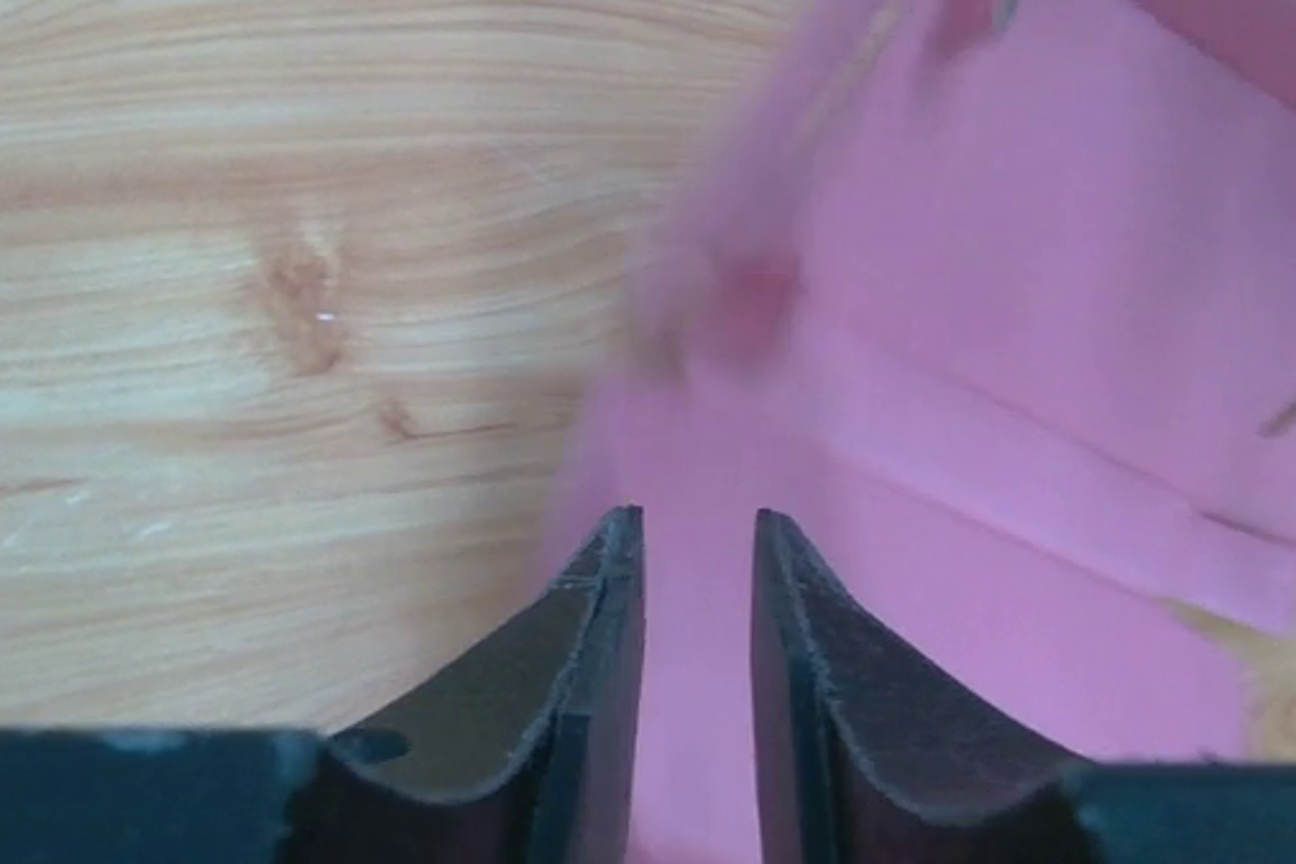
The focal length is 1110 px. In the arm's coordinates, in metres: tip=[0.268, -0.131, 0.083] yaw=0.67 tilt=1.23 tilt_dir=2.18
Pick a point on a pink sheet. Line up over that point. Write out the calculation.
Pink sheet: at (1095, 369)
Going straight down, the gripper lands at: (625, 612)
Error right in the picture ≈ 0.090 m
Error up in the picture ≈ 0.047 m
Picture right, in the arm's axes = (cos(yaw), sin(yaw)) = (cos(0.67), sin(0.67)) = (0.784, 0.621)
Picture up, in the arm's axes = (-sin(yaw), cos(yaw)) = (-0.621, 0.784)
Move = error right * picture right + error up * picture up = 0.090 * (0.784, 0.621) + 0.047 * (-0.621, 0.784) = (0.041, 0.093) m
Target = tip + move = (0.268, -0.131) + (0.041, 0.093) = (0.309, -0.038) m
Length of the move = sqrt(0.041^2 + 0.093^2) = 0.102 m
Already lined up (within 0.02 m)? 0.102 >= 0.02, so no
